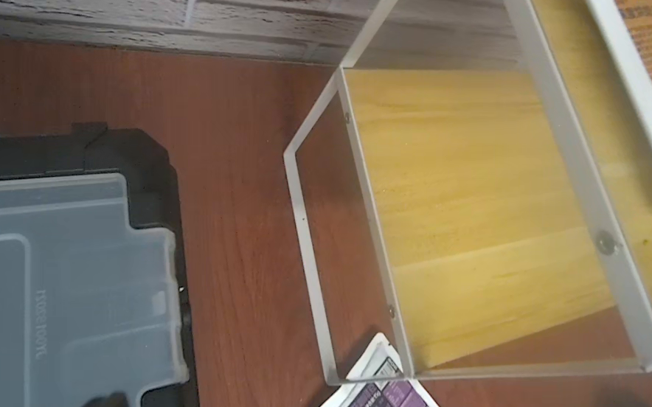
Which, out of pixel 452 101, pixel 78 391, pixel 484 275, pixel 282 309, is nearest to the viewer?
pixel 78 391

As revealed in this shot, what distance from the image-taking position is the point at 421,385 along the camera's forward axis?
1.594 ft

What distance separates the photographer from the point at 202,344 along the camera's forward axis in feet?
1.417

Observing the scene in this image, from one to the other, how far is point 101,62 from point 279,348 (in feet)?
0.952

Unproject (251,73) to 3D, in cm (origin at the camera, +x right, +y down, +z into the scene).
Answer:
(-7.6, -12.8, 51.1)

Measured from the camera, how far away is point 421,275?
32.8cm

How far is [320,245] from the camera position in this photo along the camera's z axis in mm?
487

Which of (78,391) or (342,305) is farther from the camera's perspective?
(342,305)

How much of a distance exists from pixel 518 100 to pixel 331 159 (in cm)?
19.8

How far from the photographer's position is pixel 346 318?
47.8 centimetres

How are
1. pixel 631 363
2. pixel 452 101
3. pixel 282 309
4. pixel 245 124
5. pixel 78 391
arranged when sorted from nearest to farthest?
pixel 631 363 → pixel 78 391 → pixel 452 101 → pixel 282 309 → pixel 245 124

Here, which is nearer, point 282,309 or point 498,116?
point 498,116

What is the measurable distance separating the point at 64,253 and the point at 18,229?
0.074 ft

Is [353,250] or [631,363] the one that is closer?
[631,363]

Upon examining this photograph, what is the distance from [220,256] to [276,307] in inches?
2.54

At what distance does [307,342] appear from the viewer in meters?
0.462

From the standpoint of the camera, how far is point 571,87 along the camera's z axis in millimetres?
176

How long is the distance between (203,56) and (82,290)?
304 millimetres

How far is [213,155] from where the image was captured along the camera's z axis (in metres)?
0.475

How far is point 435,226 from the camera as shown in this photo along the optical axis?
1.121 ft

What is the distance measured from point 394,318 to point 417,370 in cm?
3.0

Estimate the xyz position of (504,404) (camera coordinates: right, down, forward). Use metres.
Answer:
(0.180, 0.183, 0.512)

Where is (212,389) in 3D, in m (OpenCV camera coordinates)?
(-0.087, 0.134, 0.427)
